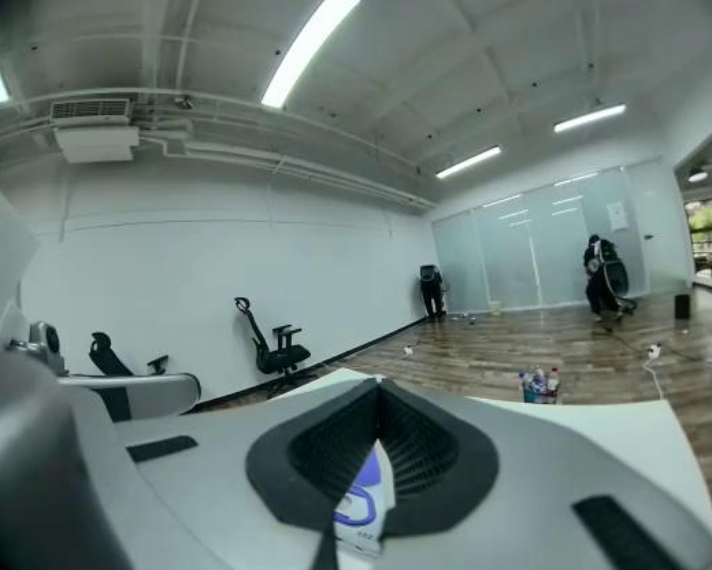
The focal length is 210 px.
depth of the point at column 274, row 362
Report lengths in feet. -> 6.6
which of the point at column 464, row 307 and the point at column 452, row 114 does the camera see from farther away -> point at column 464, row 307
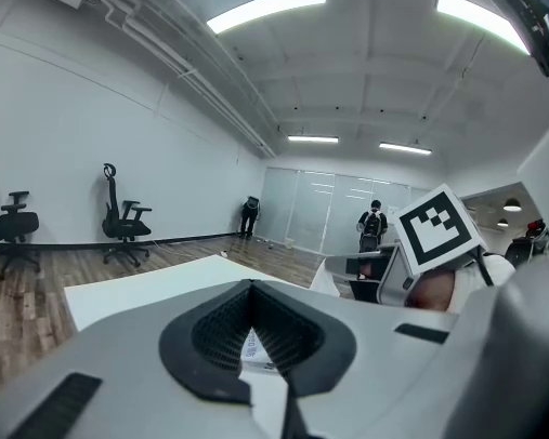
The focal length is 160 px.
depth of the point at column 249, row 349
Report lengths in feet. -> 0.9
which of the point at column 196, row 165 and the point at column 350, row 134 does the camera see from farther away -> point at column 350, row 134
